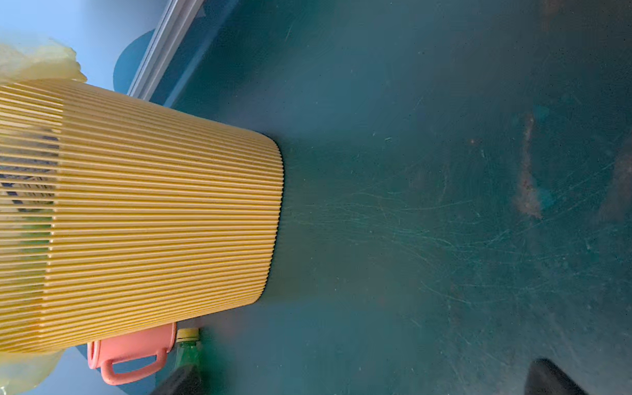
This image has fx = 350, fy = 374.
> Give me the range from the camera to the point at 424,131. Give it in millimeters.
Approx. 251 millimetres
> In terms of distance to the camera, which is greater: the point at 140,193 or the point at 565,239?
The point at 140,193
> Which is closer to the camera if you compare the point at 555,352 and the point at 62,81?
The point at 555,352
> Camera-to-point at 81,242 range? Give it in millimeters.
Approx. 291 millimetres
> Distance from the point at 81,242 to the point at 62,81? Give it in millimeters.
Approx. 125 millimetres
> Estimate the distance between the camera and the point at 340,285. Give it in millimeters.
Approx. 318 millimetres
